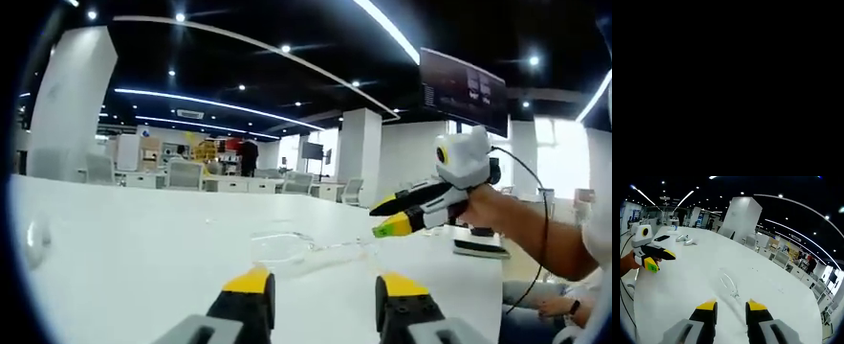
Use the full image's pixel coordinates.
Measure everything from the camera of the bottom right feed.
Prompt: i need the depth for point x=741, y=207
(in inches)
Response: Roughly 98.2 in

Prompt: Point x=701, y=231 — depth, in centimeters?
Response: Roughly 129.2 cm

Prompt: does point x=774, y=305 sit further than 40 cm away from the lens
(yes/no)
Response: No

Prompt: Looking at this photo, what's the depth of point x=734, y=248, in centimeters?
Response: Roughly 86.9 cm

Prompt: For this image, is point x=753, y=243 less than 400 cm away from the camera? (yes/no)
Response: Yes

